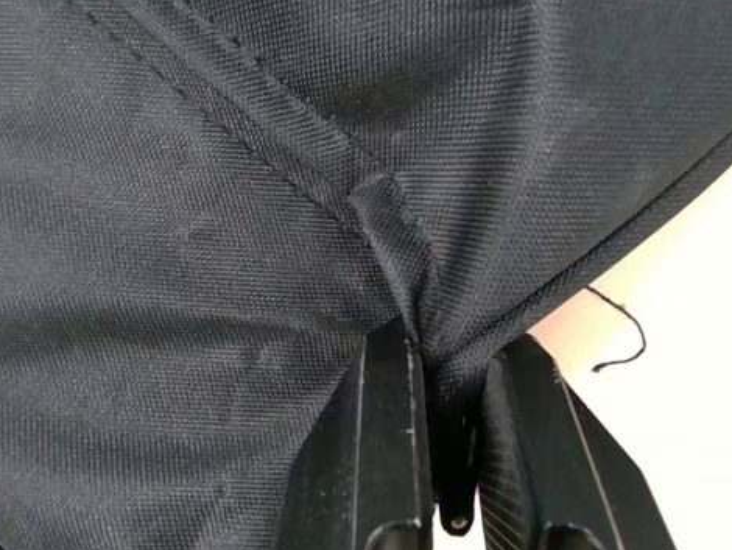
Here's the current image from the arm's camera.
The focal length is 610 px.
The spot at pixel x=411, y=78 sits 3.2 inches from the camera.
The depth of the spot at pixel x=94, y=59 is 3.7 inches.
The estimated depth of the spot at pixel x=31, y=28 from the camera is 3.8 inches.
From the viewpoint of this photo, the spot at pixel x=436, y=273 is 3.3 inches away.
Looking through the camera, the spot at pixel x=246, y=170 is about 3.7 inches away.
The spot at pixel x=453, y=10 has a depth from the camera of 3.0 inches.
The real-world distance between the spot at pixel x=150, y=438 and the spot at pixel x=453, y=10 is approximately 3.2 inches.
